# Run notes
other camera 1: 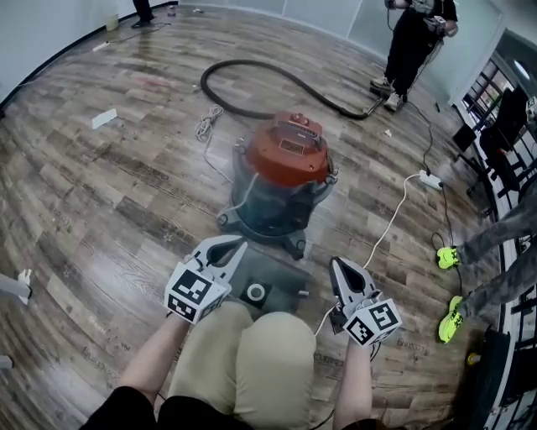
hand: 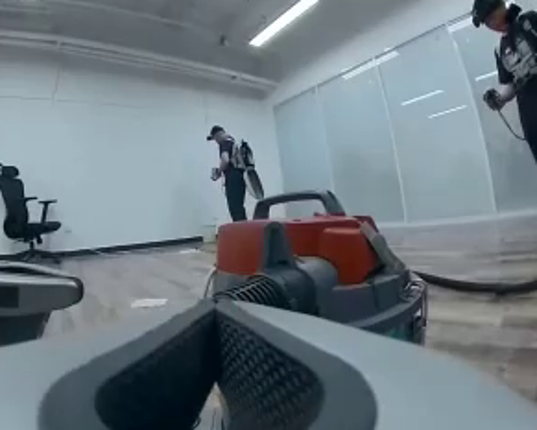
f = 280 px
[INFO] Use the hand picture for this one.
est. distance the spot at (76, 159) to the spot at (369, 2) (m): 5.01
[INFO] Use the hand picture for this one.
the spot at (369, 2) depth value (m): 3.56
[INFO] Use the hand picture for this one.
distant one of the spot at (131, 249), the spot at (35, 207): spot at (131, 249)
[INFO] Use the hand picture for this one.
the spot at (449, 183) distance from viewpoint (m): 3.34
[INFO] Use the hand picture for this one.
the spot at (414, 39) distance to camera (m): 3.26
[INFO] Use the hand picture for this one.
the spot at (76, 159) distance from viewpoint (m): 3.24
